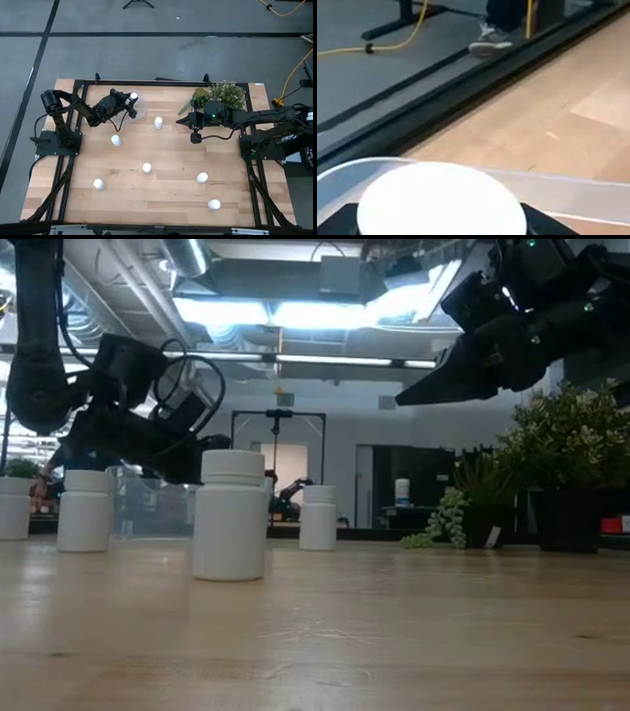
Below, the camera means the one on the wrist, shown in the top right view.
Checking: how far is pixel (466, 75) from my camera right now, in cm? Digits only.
33.8
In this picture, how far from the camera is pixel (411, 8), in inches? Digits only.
122.6
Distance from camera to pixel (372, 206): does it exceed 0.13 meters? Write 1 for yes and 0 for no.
0
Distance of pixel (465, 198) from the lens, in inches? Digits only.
3.9
